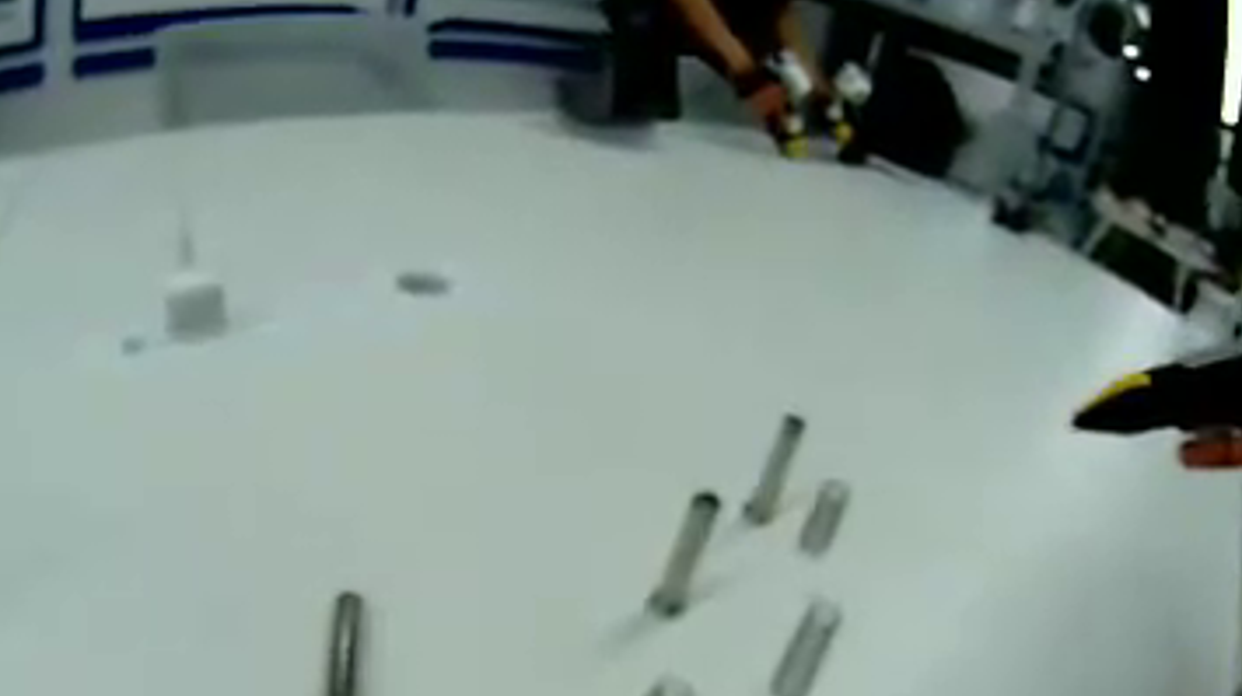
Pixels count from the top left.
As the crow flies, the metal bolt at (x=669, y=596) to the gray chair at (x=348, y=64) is 97.4 cm.
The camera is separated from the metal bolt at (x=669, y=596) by 29.6 cm.
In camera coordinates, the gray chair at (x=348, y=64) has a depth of 96.2 cm.
